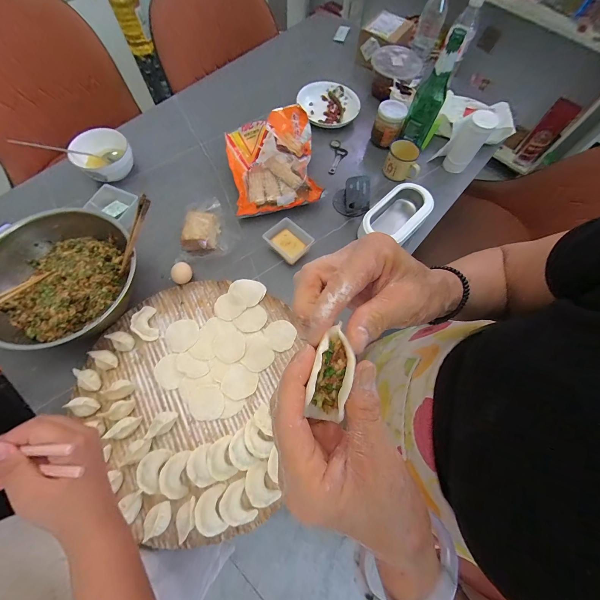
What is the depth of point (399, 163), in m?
0.670
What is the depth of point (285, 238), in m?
0.590
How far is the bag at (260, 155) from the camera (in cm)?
65.7
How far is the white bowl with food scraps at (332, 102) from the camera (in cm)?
79.3
